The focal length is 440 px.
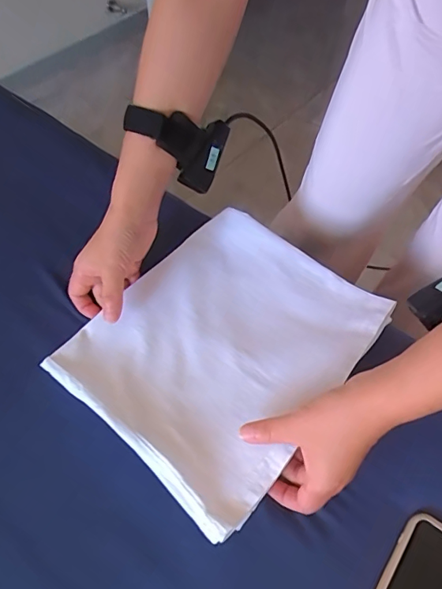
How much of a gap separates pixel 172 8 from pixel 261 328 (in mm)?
289

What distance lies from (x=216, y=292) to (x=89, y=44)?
1520mm

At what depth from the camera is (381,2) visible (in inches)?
17.49

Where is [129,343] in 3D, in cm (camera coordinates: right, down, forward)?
(-9.0, 4.8, 43.5)

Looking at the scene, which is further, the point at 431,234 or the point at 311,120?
the point at 311,120

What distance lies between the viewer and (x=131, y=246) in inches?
16.59

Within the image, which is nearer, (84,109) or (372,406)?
(372,406)

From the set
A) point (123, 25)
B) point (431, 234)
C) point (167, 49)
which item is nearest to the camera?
point (167, 49)

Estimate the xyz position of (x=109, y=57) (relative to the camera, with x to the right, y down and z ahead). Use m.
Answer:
(-0.418, -0.891, 1.660)

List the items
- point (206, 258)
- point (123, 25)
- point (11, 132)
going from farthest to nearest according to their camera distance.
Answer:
point (123, 25) > point (11, 132) > point (206, 258)

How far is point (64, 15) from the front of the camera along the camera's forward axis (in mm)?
1474

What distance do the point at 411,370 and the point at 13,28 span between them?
1.476m

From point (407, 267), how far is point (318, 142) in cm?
21.7

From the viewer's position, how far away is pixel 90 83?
160.1 centimetres

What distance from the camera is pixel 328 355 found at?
423 mm

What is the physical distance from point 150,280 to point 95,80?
1427mm

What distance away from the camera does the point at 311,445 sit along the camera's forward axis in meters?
0.324

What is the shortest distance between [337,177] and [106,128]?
1320 millimetres

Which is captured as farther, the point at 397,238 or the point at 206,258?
the point at 397,238

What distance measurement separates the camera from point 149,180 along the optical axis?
1.357ft

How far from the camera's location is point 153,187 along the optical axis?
0.419 meters

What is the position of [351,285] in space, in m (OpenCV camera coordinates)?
(0.141, -0.010, 0.478)

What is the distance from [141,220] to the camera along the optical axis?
42.3 centimetres
